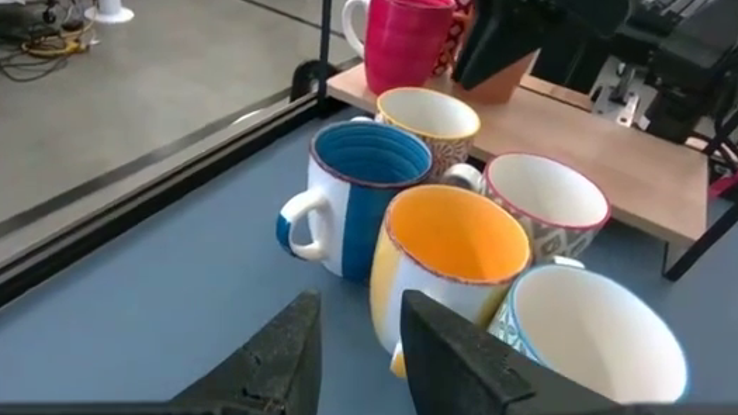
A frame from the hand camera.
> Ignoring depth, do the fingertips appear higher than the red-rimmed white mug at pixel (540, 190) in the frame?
no
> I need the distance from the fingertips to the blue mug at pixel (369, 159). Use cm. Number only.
25.5
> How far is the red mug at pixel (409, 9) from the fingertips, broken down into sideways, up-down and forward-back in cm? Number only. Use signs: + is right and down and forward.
[7.5, -10.7, 39.9]
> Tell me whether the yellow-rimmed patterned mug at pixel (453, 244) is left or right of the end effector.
right
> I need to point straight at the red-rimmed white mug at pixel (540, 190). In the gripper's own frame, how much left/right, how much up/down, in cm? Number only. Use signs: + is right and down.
[15.2, 3.3]
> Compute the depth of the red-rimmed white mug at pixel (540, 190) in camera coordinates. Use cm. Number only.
33.8
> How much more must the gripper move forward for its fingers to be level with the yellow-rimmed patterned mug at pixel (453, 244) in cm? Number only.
18.5
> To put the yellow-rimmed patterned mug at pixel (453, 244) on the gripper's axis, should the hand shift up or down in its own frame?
down
